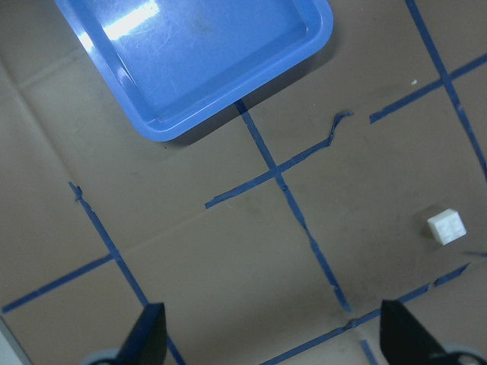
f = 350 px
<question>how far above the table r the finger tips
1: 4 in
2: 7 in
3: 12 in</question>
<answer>3</answer>
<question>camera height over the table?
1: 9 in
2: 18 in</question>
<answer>2</answer>
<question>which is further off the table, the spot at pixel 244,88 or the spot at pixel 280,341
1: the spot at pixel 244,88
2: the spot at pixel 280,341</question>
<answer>1</answer>
